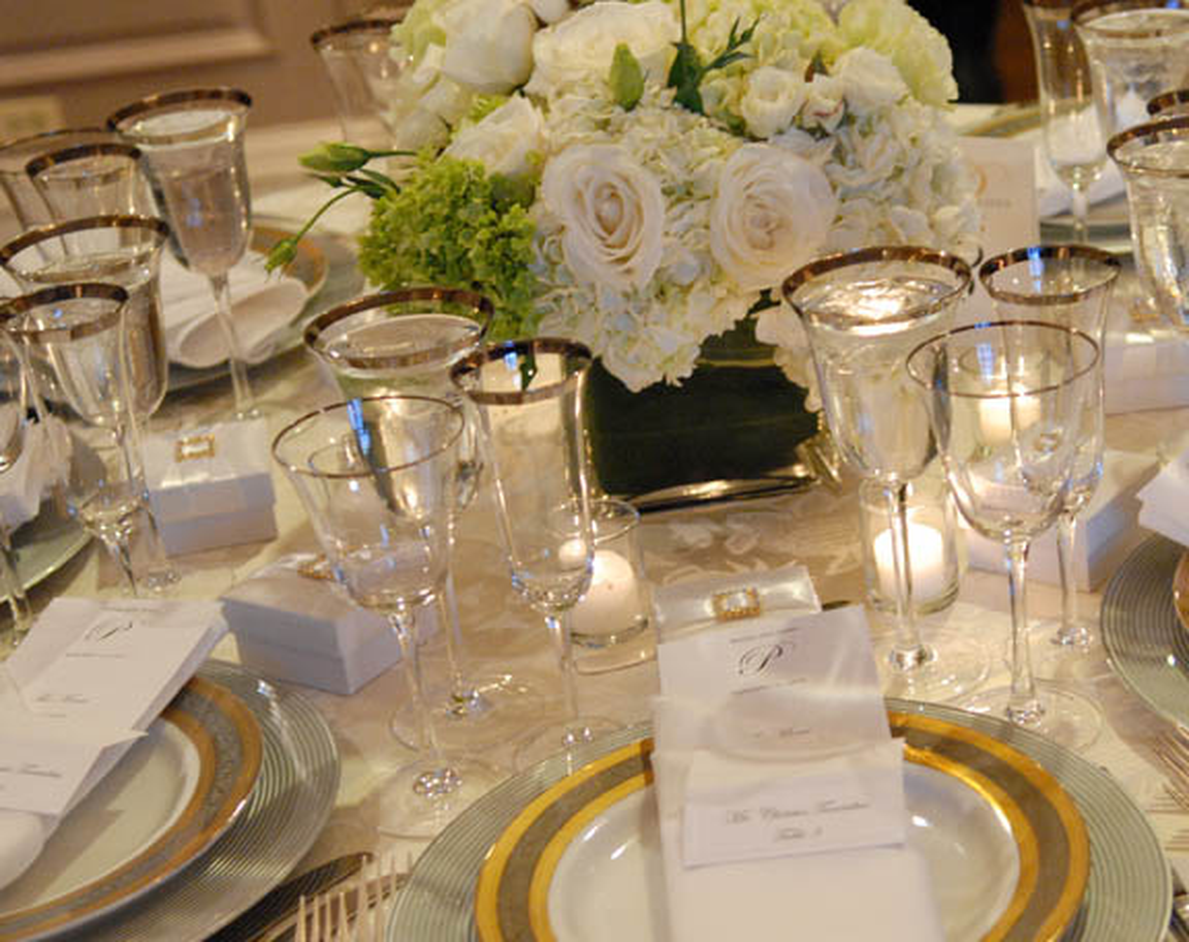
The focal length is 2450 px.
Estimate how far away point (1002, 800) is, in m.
0.831
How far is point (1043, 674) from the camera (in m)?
0.958
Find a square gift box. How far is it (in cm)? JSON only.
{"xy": [306, 629], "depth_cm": 99.7}
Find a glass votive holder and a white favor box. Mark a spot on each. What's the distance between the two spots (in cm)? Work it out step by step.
Glass votive holder: pixel (614, 595), depth: about 100.9 cm
White favor box: pixel (1090, 534), depth: about 99.8 cm
Offset across the image: about 19.6 cm
Depth offset = 100.9 - 99.8 = 1.1 cm
Straight-line distance = sqrt(offset across the image^2 + depth offset^2) = sqrt(19.6^2 + 1.1^2) = 19.6 cm
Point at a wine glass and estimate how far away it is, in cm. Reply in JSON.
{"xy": [424, 366], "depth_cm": 94.6}
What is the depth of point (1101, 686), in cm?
94.3
